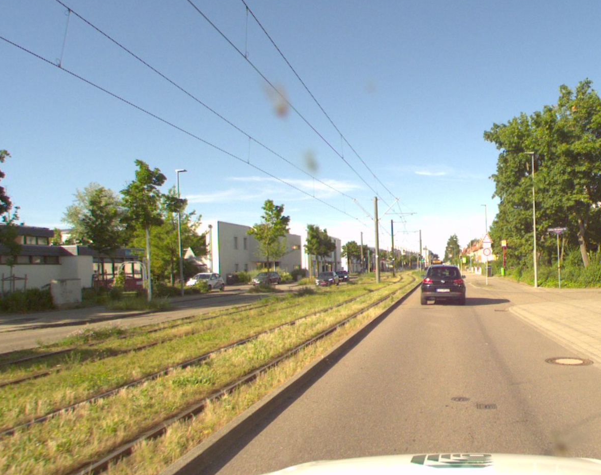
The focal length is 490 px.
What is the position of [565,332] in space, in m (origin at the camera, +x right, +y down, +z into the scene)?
(6.03, 2.13, 10.05)

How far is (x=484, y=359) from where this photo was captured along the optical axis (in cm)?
752

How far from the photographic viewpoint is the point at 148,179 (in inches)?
1049

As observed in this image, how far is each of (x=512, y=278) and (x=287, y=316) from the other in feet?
90.2

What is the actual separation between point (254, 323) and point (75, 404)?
7755mm

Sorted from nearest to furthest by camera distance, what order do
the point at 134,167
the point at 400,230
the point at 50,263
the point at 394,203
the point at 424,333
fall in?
1. the point at 424,333
2. the point at 134,167
3. the point at 394,203
4. the point at 50,263
5. the point at 400,230

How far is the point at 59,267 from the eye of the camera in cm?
4405

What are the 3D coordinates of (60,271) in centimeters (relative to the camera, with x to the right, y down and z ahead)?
(-1693, 267, 4401)

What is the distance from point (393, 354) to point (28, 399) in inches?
200

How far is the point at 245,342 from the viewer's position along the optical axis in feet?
36.3

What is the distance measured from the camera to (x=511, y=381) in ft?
19.9

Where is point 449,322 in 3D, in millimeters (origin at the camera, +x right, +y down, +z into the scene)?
(4121, 2317, 13006)

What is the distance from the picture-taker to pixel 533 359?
290 inches

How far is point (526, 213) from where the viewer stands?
30.4m

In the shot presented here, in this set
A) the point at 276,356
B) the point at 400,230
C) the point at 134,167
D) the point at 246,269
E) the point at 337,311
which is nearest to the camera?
the point at 276,356

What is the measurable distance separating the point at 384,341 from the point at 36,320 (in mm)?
17227

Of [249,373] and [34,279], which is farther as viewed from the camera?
[34,279]

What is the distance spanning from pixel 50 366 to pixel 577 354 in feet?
29.6

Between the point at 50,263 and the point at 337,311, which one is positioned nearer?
the point at 337,311

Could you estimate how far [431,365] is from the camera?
7.34m

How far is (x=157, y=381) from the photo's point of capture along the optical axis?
300 inches

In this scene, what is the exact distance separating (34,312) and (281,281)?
33.0m

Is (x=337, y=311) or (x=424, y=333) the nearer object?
(x=424, y=333)
